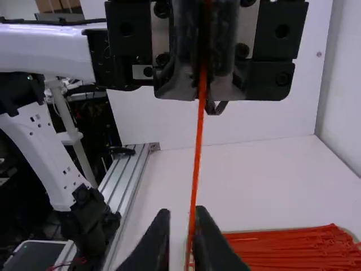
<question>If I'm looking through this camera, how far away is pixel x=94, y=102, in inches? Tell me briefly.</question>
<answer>From where the picture was taken, pixel x=94, y=102 is about 70.0 in away.</answer>
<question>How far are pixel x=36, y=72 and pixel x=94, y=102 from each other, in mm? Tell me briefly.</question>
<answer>The distance from pixel x=36, y=72 to pixel x=94, y=102 is 1615 mm.</answer>
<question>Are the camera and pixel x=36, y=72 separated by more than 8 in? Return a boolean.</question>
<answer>True</answer>
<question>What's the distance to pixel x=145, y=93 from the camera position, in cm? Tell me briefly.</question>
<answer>Relative to the camera, pixel x=145, y=93 sits at a depth of 81.6 cm.</answer>
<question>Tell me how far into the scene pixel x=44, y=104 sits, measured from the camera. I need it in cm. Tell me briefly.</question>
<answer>Measured from the camera, pixel x=44, y=104 is 36.9 cm away.</answer>
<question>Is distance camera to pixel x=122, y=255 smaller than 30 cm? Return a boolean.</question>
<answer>False</answer>
